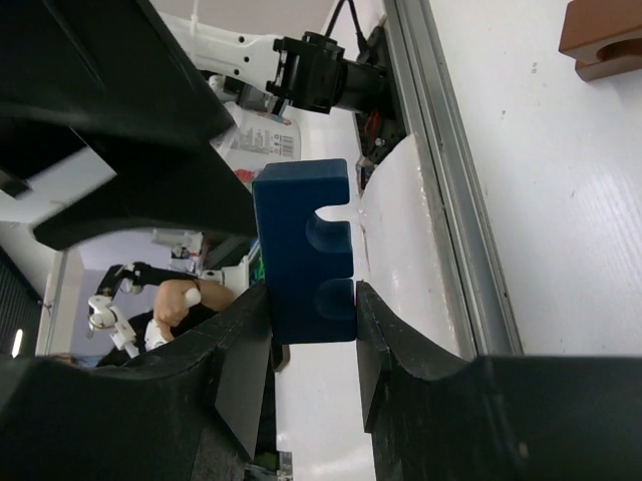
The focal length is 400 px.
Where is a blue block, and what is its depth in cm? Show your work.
Pixel: (306, 251)
Edges: (299, 162), (309, 342)
Size in the image = √((309 − 299)² + (342 − 162)²) = 180 px
Physical size ≈ 6.1 cm
Depth = focal length × physical size ÷ size in the image = 400 × 6.1 ÷ 180 = 13.6 cm
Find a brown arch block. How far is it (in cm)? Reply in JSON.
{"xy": [603, 29], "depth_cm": 21.4}
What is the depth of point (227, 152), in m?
0.771
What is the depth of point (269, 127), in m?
0.820
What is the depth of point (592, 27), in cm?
22.0
